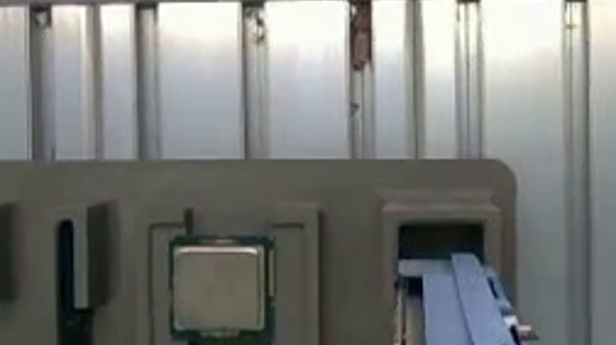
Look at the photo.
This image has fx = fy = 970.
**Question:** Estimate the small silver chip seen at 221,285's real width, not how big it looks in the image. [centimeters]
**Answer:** It's about 3.4 centimeters across.

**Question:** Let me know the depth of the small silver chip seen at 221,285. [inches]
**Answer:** It's roughly 13.4 inches from the lens.

